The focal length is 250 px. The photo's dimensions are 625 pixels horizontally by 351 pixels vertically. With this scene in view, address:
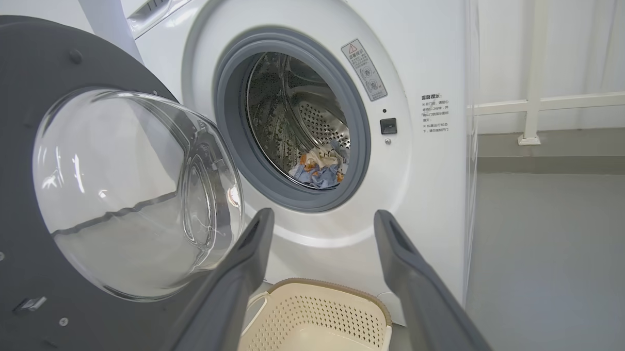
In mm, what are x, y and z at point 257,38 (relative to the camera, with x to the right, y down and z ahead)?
(-82, -208, 381)

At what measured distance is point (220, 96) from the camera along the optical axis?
480mm

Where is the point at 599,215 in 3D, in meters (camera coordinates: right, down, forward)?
(0.810, 0.114, 0.664)

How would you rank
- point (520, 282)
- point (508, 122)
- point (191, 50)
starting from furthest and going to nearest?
point (508, 122), point (520, 282), point (191, 50)

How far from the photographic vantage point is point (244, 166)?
1.800 ft

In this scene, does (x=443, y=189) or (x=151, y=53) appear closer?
(x=443, y=189)

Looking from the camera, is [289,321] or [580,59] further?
[580,59]

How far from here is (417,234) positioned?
0.387 meters

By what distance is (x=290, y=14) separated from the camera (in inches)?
13.30

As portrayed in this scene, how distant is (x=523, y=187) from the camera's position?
859 mm

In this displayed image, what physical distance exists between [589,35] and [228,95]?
110.9 cm

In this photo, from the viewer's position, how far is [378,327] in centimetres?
46.3

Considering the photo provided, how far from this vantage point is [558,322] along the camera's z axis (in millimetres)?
463

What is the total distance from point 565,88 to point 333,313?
1.065m

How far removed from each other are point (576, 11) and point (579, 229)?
677 millimetres

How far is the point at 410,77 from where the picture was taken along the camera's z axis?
0.291 m

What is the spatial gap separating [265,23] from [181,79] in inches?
8.71

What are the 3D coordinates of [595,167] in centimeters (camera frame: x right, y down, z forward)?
(95.6, -2.6, 80.0)

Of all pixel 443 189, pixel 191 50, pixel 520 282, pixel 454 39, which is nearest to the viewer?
pixel 454 39

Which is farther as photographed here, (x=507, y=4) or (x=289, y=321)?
(x=507, y=4)

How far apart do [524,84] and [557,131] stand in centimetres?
25.7

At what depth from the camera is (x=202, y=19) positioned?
40.1 centimetres

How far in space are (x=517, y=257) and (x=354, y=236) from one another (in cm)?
47.8
